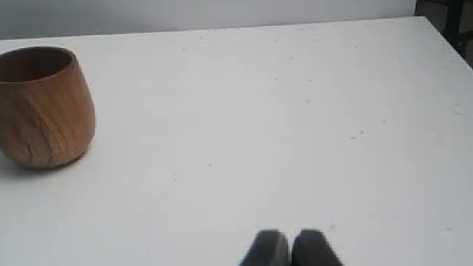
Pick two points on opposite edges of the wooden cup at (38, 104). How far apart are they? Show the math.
Actual span ≈ 9.8 cm
Edge pixels: (28, 47), (50, 169)
Span in pixels = sqrt((50 - 28)^2 + (169 - 47)^2) = 124 px
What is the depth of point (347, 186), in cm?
43.2
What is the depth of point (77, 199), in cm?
42.0
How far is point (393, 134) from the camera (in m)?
0.49
